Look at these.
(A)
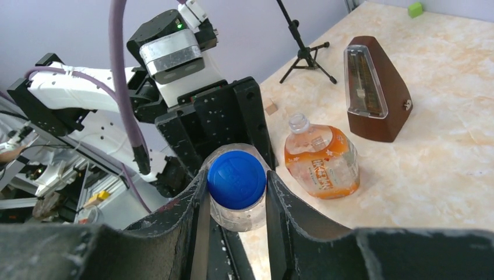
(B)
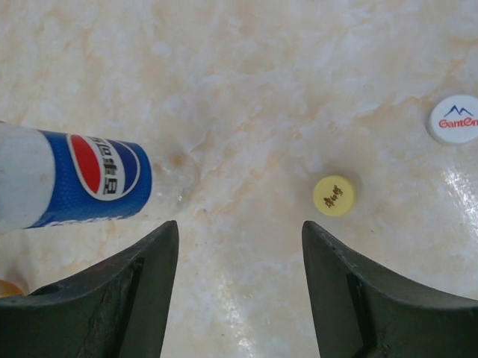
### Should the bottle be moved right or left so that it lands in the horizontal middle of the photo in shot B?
right

